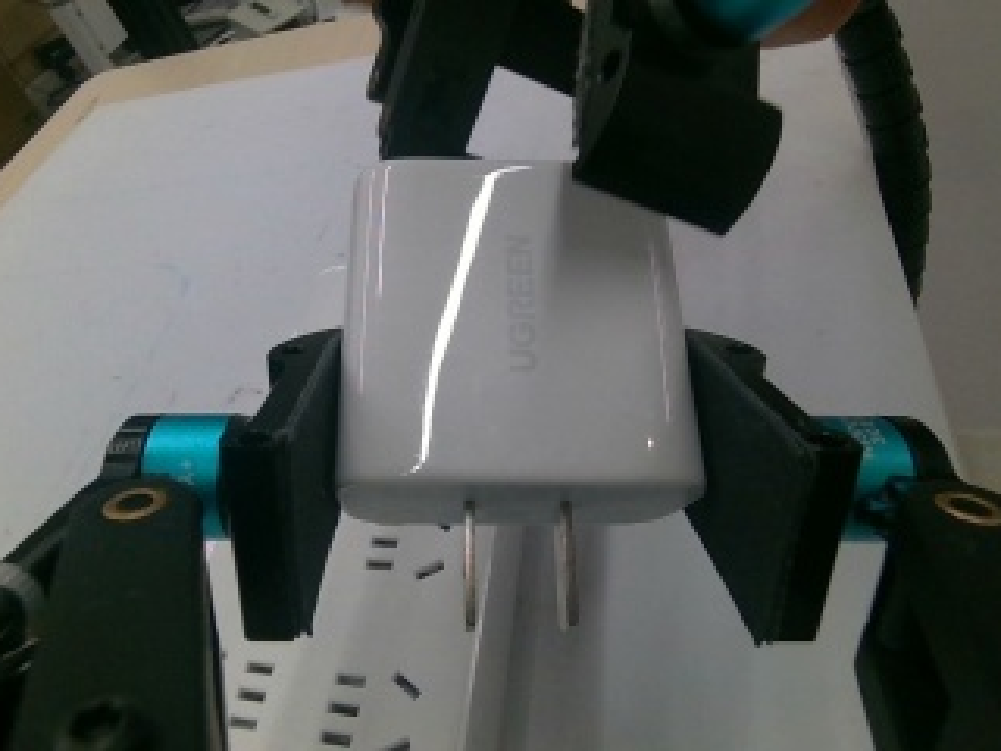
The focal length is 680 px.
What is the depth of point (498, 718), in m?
0.173
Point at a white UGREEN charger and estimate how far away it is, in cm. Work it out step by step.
Pixel: (517, 411)
Endpoints: (345, 341), (683, 341)
Apparent span = 683 - 345 = 338 px
Real span ≈ 4.1 cm
Distance from the camera = focal length * real span / apparent span = 680 * 4.1 / 338 = 8.2 cm
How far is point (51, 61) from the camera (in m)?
2.572
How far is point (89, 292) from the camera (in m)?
0.359
